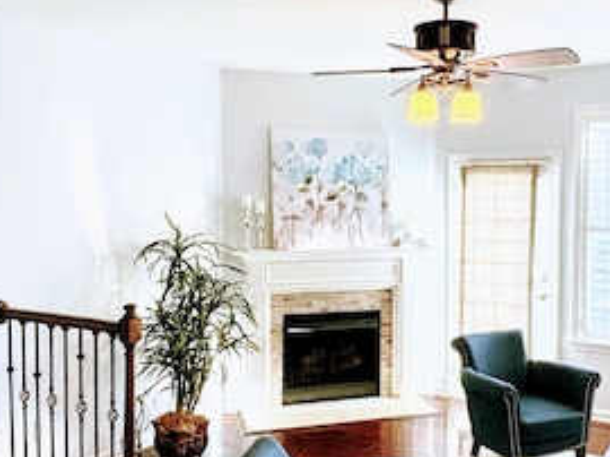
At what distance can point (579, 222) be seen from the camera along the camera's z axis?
5349 millimetres

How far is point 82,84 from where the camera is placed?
4531mm

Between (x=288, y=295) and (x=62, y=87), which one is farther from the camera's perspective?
(x=288, y=295)

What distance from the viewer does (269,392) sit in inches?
223

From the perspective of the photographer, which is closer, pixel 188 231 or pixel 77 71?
pixel 77 71

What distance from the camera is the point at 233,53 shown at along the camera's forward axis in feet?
16.3

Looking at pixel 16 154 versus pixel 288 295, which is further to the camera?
pixel 288 295

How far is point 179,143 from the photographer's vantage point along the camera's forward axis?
528 cm

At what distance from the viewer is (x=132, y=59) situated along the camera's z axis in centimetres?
488

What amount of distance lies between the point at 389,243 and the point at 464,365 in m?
1.63

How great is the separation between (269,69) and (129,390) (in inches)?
114

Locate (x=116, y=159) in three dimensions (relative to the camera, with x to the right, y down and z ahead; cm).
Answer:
(-121, -45, 479)

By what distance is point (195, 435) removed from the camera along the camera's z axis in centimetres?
466

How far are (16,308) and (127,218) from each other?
101cm

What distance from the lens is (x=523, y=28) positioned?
158 inches

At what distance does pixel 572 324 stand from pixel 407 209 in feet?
5.31

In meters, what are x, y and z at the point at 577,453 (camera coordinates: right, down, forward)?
(1.68, 1.38, 4.31)

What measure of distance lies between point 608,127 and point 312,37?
2400 mm

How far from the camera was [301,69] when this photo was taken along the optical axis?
5.51 m

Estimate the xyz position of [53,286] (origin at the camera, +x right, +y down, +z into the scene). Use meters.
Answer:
(-1.48, 0.34, 4.41)

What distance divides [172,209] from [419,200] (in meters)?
2.08
